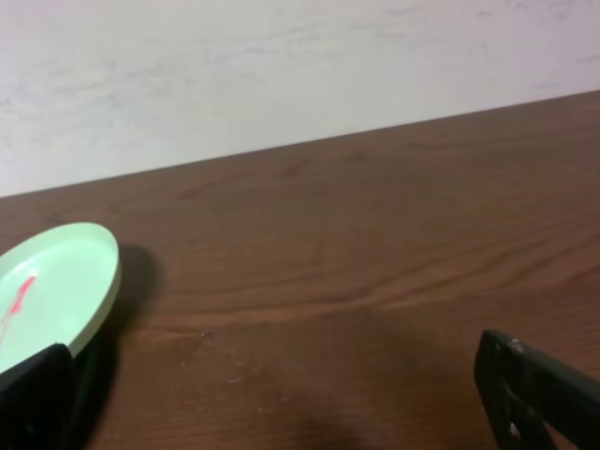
What is the depth value of point (124, 305)?
(A) 78.7cm
(B) 36.0cm
B
What is the depth value of point (196, 95)?
(A) 55.4cm
(B) 96.7cm
A
What is the depth value of point (379, 241)?
(A) 149.9cm
(B) 39.1cm
(C) 293.7cm
(D) 76.5cm
B
What is the depth value of point (360, 59)?
(A) 27.7cm
(B) 55.2cm
B
What is the depth value of point (241, 259)?
(A) 39.6cm
(B) 80.0cm
(C) 19.6cm
A
What is the depth value of point (214, 193)?
(A) 51.7cm
(B) 16.8cm
(C) 29.5cm
A
Measure the straight-line distance from point (214, 193) to point (124, 305).
(A) 39.2cm
(B) 20.1cm
B
So how far away from us is point (230, 290) in this picture?
(A) 35.9cm
(B) 20.9cm
(C) 12.2cm
(D) 61.5cm
A
